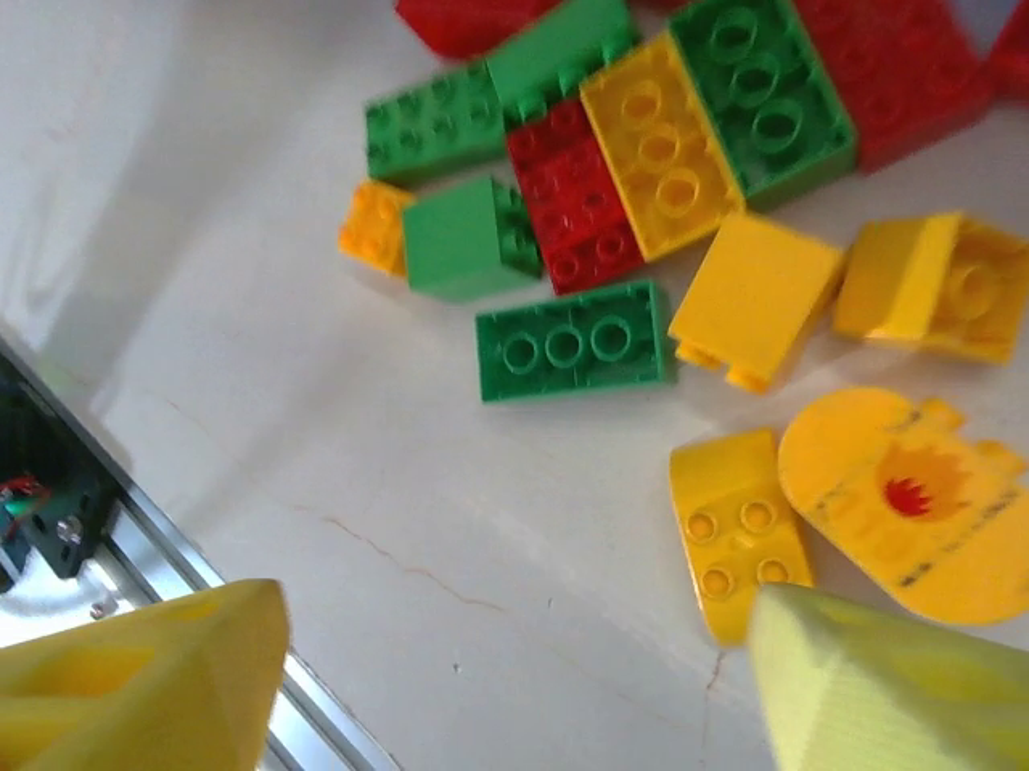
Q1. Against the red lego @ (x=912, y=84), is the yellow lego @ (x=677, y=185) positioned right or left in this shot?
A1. left

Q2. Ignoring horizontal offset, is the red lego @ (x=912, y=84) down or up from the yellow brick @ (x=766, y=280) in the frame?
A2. up

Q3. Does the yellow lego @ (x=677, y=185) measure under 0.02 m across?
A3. no

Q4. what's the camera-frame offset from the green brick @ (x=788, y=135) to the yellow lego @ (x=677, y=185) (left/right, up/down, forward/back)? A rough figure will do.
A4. 0.03 m to the left, 0.01 m down, 0.01 m forward

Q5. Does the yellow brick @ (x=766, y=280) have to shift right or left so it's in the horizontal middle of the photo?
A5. left

